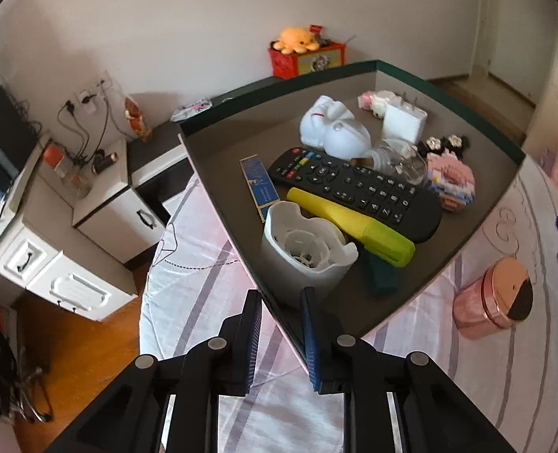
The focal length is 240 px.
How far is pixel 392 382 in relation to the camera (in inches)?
2.39

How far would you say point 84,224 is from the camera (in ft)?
2.31

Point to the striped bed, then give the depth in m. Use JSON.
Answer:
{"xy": [284, 428], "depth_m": 0.111}

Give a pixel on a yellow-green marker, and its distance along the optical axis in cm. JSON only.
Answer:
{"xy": [352, 224], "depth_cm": 14.3}

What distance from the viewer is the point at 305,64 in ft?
3.00

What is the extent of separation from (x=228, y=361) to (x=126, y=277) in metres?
1.13

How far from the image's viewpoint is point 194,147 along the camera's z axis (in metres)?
0.23

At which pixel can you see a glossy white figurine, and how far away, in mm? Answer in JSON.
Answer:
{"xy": [333, 128], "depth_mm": 184}

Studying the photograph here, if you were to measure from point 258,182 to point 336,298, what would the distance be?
113 millimetres

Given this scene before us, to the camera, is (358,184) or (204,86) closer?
(358,184)

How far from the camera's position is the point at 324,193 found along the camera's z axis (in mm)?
176

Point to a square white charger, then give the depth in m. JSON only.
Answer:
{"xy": [403, 122], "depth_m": 0.191}

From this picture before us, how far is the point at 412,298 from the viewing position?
0.339 feet

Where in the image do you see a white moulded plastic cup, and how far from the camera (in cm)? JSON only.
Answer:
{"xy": [307, 251], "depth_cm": 13.0}

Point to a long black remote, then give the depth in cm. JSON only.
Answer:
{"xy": [356, 190], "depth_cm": 16.7}

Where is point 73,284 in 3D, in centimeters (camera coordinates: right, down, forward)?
(-78.3, 21.2, 65.6)

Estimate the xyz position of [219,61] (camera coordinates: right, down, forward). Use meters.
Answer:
(-0.270, -0.764, 0.907)

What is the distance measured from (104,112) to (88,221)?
0.48 metres

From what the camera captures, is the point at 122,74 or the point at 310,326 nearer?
the point at 310,326

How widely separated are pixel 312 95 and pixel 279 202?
19.3cm

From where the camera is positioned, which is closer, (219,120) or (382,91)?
(219,120)

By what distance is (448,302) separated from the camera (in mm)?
140

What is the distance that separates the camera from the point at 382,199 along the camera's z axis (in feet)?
0.51
